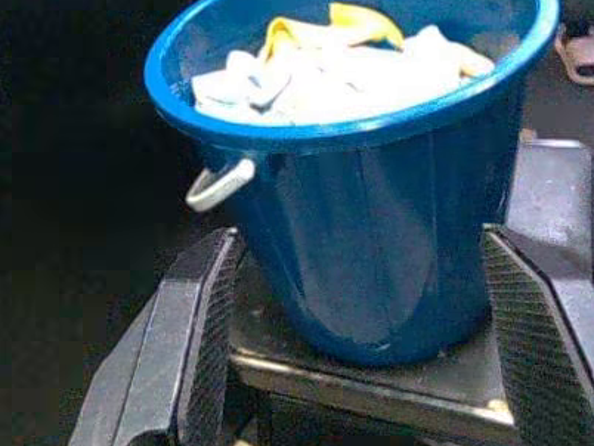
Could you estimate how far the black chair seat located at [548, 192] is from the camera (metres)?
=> 0.673 metres, roughly.
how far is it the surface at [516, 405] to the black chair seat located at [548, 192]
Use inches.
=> Estimated: 24.8 inches.
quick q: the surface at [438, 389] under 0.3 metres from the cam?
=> No
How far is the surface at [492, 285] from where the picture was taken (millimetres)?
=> Somewhere near 110 millimetres.
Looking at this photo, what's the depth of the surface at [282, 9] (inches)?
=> Approximately 23.0 inches.
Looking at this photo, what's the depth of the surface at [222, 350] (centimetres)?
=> 9.4 centimetres from the camera.
